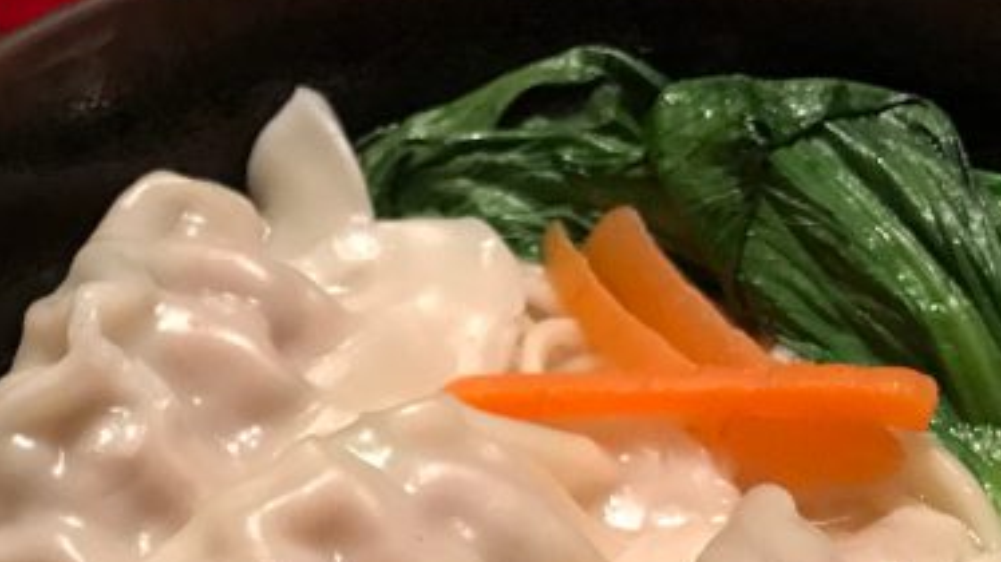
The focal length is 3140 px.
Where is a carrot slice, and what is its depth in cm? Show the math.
Pixel: (718, 394)
Endpoints: (453, 394), (938, 394)
Size in pixels = 938 − 453 = 485 px
Actual size ≈ 5.1 cm
Depth = focal length × actual size ÷ size in pixels = 3140 × 5.1 ÷ 485 = 33.0 cm
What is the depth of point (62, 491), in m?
0.34
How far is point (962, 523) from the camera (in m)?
0.33
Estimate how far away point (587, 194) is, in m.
0.36
